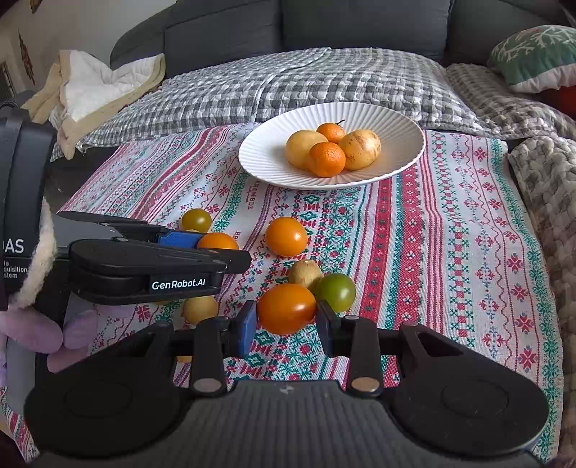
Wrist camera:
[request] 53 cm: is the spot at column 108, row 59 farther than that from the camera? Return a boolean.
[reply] true
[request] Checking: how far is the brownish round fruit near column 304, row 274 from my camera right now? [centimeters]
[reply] 18.9
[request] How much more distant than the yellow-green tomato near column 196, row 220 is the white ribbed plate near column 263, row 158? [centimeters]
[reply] 4.0
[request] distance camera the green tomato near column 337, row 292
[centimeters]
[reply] 17.0
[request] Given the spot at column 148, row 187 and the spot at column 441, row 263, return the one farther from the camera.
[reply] spot at column 148, row 187
